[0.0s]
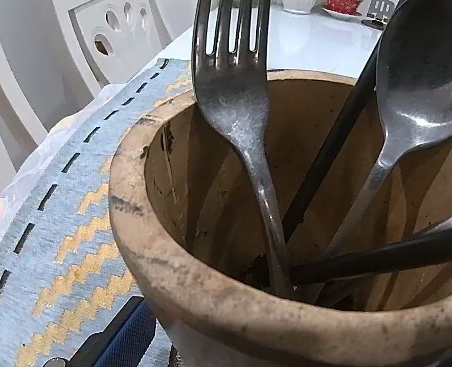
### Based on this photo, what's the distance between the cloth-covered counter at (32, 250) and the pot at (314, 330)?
21.9 cm

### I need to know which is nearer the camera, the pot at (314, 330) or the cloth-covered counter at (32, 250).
The pot

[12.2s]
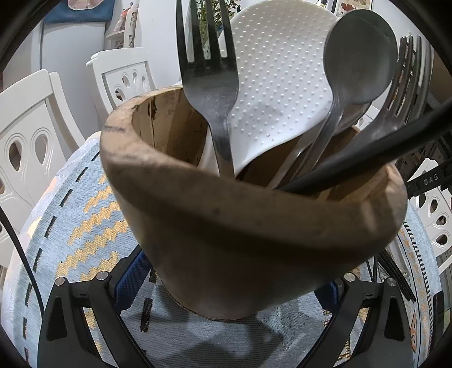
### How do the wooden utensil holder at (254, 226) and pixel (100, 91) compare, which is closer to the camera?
The wooden utensil holder at (254, 226)

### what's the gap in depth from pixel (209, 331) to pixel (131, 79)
33.8 cm

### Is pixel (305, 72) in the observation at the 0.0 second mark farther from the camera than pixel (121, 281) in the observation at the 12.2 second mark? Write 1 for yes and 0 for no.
1

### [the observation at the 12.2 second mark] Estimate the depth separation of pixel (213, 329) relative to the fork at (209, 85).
3.2 cm

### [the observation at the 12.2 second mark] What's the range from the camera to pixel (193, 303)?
7.5 cm

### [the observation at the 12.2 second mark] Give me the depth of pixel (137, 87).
47.2 cm

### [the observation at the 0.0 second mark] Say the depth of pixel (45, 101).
38.4 cm

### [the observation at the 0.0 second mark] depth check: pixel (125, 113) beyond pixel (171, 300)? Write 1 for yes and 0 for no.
1

